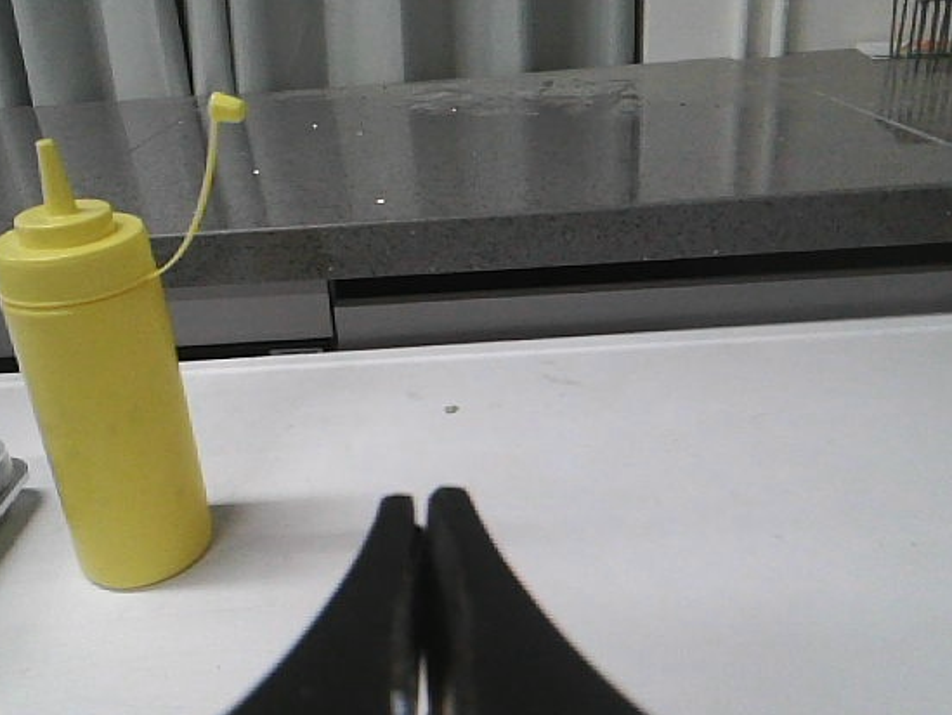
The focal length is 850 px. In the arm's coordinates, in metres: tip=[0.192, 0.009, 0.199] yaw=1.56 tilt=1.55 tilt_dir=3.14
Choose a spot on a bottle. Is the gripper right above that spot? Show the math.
Bottle: at (103, 405)
Spot straight below the gripper: below the image
Offset right in the image ≈ -0.146 m
Offset up in the image ≈ 0.218 m
Image right, in the arm's axes = (cos(yaw), sin(yaw)) = (cos(1.56), sin(1.56)) = (0.011, 1.000)
Image up, in the arm's axes = (-sin(yaw), cos(yaw)) = (-1.000, 0.011)
Move = offset right × image right + offset up × image up = -0.146 × (0.011, 1.000) + 0.218 × (-1.000, 0.011) = (-0.220, -0.144) m
Goal = tip + move = (0.192, 0.009) + (-0.220, -0.144) = (-0.028, -0.135) m
Length of the move = √((-0.220)² + (-0.144)²) = 0.263 m
Lined up (within 0.02 m)? 0.263 ≥ 0.02, so no
